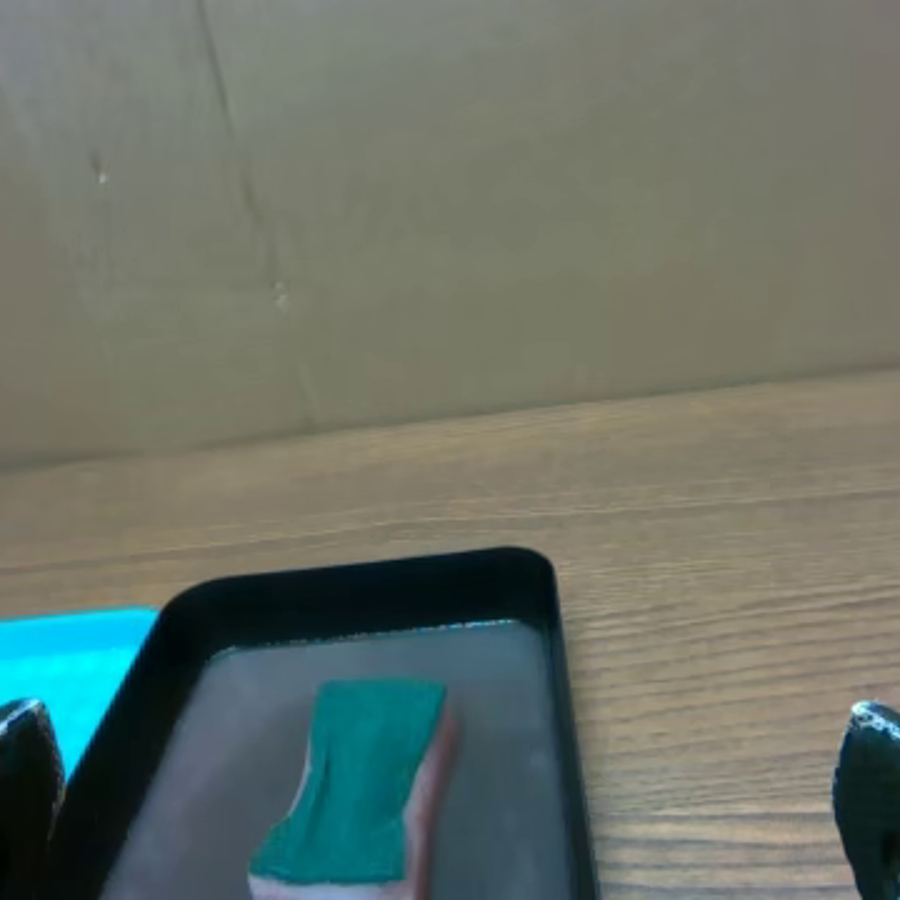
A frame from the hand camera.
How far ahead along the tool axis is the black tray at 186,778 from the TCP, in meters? 0.179
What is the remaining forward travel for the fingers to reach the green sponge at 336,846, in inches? 4.5
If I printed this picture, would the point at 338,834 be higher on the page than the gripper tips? no
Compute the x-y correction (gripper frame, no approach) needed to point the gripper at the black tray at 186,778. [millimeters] left 109 and down 198
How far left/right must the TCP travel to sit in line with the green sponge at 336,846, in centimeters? left 3.6
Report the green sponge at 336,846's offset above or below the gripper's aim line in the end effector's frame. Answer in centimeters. down 15.9
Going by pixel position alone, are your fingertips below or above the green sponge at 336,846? above
